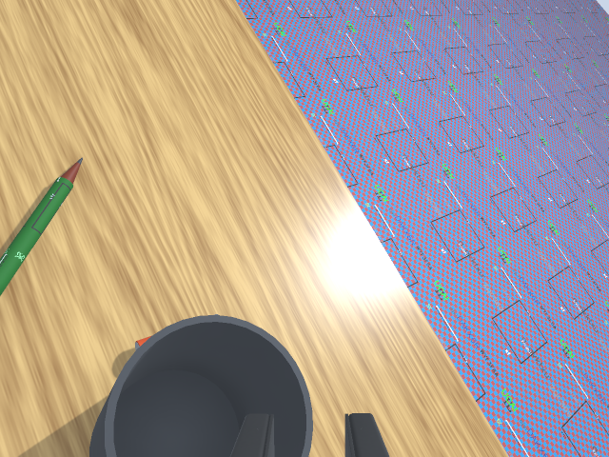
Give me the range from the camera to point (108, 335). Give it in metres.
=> 0.27
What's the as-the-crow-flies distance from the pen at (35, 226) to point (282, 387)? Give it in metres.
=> 0.17
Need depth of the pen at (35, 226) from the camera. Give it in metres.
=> 0.27
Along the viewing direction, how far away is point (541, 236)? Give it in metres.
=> 1.94
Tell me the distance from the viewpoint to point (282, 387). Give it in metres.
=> 0.22
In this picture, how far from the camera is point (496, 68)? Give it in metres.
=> 2.47
